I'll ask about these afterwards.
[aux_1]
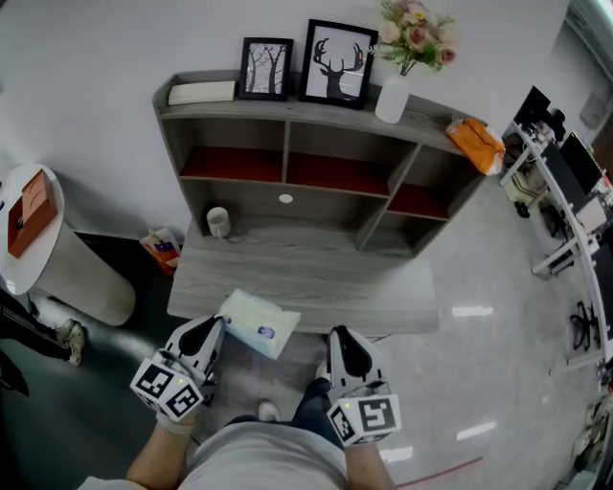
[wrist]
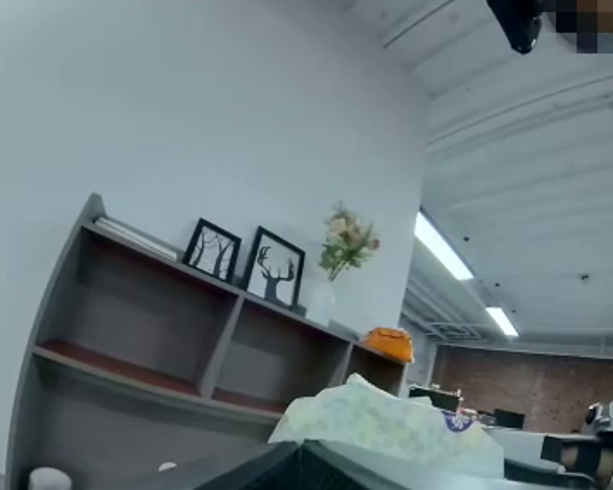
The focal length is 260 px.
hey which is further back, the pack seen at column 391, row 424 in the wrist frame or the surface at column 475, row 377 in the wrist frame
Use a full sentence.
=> Of the pair the pack seen at column 391, row 424 in the wrist frame and the surface at column 475, row 377 in the wrist frame, the one farther out is the surface at column 475, row 377 in the wrist frame.
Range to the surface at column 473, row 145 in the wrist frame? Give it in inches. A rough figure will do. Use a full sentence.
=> The surface at column 473, row 145 in the wrist frame lies at roughly 71 in from the camera.
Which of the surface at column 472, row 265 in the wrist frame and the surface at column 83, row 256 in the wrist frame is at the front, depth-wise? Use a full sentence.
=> In the depth comparison of the surface at column 472, row 265 in the wrist frame and the surface at column 83, row 256 in the wrist frame, the closer one is the surface at column 83, row 256 in the wrist frame.
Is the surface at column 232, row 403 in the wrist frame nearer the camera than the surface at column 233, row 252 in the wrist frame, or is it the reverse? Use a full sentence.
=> The surface at column 232, row 403 in the wrist frame and the surface at column 233, row 252 in the wrist frame differ in depth, and the closer of them is the surface at column 232, row 403 in the wrist frame.
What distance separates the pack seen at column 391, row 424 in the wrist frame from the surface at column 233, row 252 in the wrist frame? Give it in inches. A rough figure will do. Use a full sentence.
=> Taking depth into account, the pack seen at column 391, row 424 in the wrist frame and the surface at column 233, row 252 in the wrist frame are 22 in apart.
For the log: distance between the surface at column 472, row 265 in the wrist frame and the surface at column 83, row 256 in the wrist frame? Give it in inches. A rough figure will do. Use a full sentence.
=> The surface at column 83, row 256 in the wrist frame lies at a distance from the surface at column 472, row 265 in the wrist frame of about 145 in.
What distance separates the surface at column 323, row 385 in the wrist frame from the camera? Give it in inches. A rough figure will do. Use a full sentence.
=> The z-distance from the camera to the surface at column 323, row 385 in the wrist frame is 24 in.
